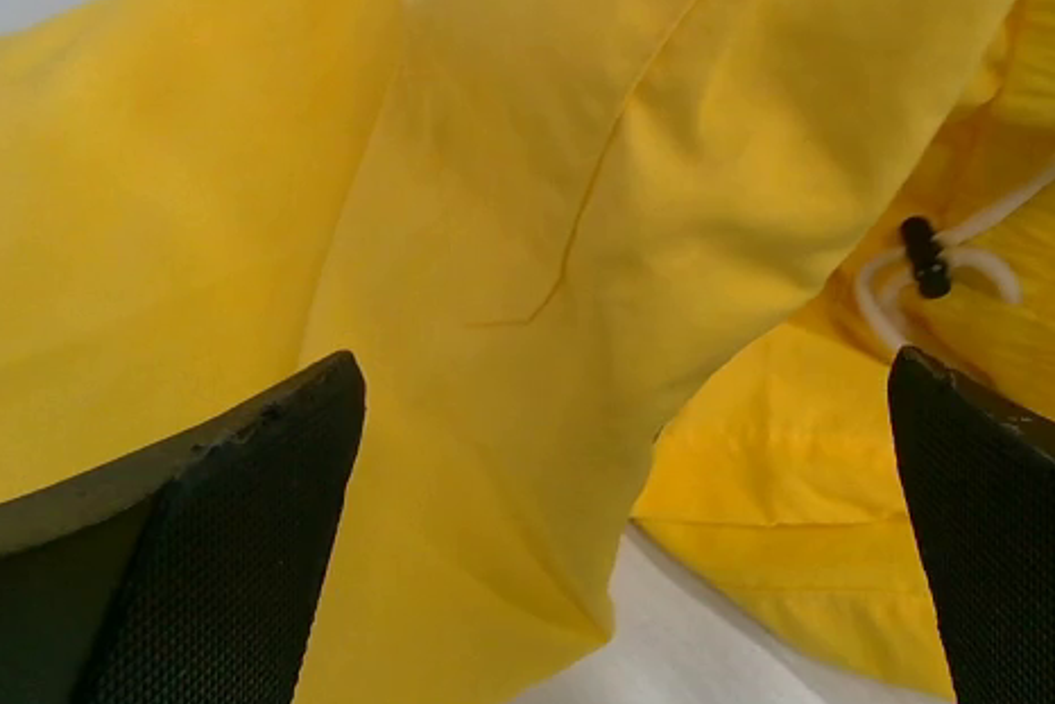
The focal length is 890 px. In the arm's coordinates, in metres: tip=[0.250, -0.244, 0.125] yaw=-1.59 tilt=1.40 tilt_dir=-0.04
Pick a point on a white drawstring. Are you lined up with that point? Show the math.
White drawstring: at (879, 306)
Where the gripper would land if it went straight down: (575, 540)
Gap right in the image ≈ 0.096 m
Gap up in the image ≈ 0.074 m
Image right, in the arm's axes = (cos(yaw), sin(yaw)) = (cos(-1.59), sin(-1.59)) = (-0.019, -1.000)
Image up, in the arm's axes = (-sin(yaw), cos(yaw)) = (1.000, -0.019)
Move = gap right × image right + gap up × image up = 0.096 × (-0.019, -1.000) + 0.074 × (1.000, -0.019) = (0.072, -0.097) m
New position = tip + move = (0.250, -0.244) + (0.072, -0.097) = (0.322, -0.341) m
Distance to move = √(0.072² + (-0.097)²) = 0.121 m
Lined up (within 0.02 m)? 0.121 ≥ 0.02, so no
